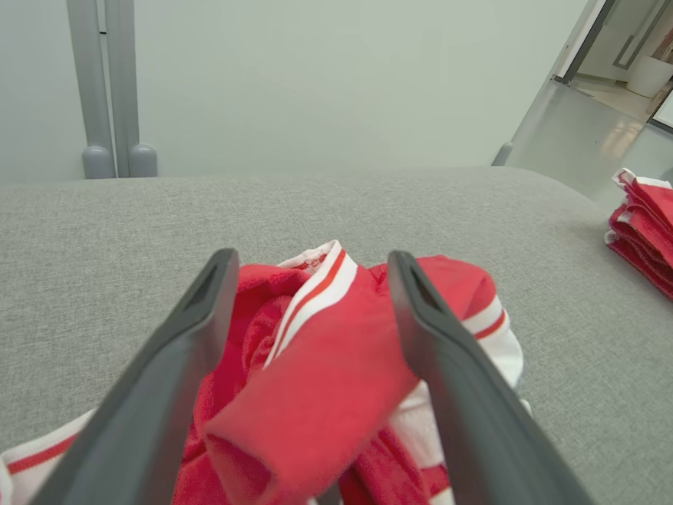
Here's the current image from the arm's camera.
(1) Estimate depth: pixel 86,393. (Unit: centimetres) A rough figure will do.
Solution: Around 15 cm.
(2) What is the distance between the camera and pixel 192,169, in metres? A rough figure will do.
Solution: Maybe 0.65 m.
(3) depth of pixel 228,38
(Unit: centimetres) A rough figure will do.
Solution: The camera is 54 cm from pixel 228,38.
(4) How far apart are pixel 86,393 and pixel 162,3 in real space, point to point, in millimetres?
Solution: Looks like 522 mm.
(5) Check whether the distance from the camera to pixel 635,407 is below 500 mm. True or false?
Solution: True.
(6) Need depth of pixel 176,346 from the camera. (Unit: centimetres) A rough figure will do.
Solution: Roughly 7 cm.
